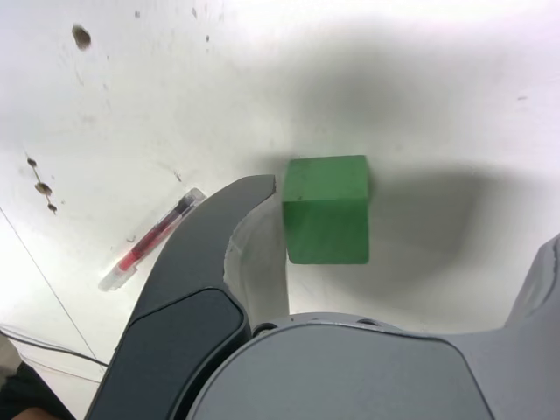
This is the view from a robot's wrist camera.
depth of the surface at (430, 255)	206mm
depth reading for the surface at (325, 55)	150mm
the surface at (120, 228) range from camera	244mm
